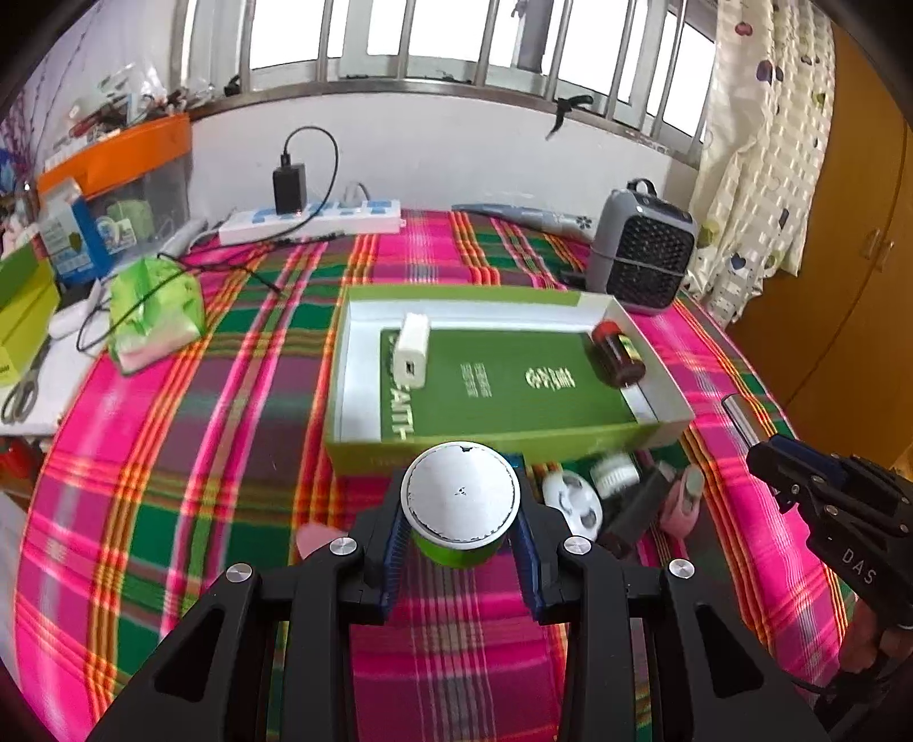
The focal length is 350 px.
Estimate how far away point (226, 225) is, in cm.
36.5
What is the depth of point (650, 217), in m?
0.272
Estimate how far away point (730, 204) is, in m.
0.468
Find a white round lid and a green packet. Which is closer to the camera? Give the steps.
White round lid: at (461, 490), depth: about 9.7 cm
Green packet: at (169, 318), depth: about 21.2 cm
Depths: 9.7 < 21.2
Closer: white round lid
